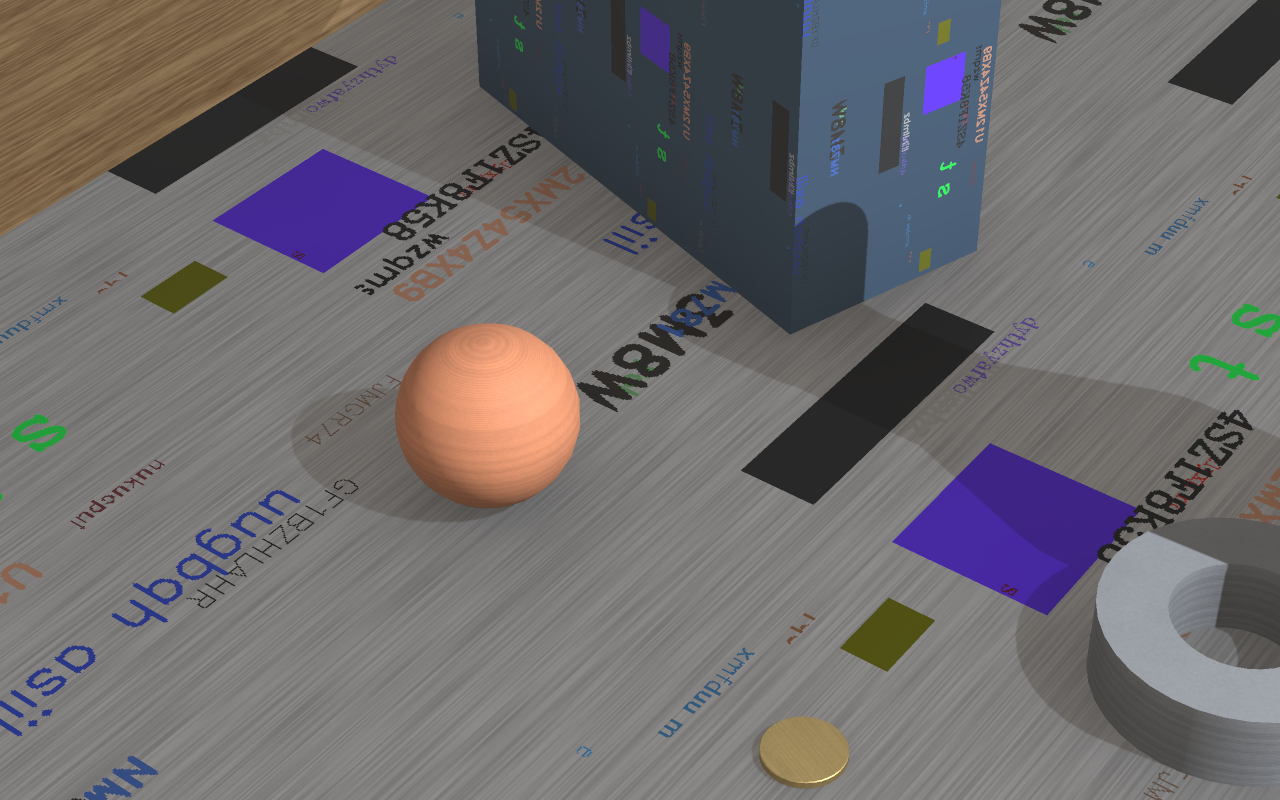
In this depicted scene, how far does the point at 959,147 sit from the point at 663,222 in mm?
83

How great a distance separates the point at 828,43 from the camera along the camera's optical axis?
583mm

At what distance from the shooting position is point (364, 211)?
0.68 meters

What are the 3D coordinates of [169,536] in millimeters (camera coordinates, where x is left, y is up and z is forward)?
(109, -32, 574)

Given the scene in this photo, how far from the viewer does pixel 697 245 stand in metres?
0.65

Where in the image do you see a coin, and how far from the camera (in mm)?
[804, 752], 517 mm

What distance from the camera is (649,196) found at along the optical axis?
665 millimetres

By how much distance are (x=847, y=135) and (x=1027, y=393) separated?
7.8 centimetres

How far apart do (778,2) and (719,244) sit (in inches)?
3.30

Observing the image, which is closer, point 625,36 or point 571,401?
point 571,401

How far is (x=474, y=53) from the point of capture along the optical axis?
0.74 m

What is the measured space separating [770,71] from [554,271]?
3.66 inches

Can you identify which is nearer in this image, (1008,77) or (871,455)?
(871,455)

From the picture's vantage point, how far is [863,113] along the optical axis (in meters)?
0.60

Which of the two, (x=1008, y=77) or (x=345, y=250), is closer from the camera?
(x=345, y=250)

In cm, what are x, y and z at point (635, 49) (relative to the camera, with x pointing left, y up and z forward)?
(0.1, 9.1, 64.2)

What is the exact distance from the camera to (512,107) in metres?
0.71

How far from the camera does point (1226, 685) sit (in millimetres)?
508
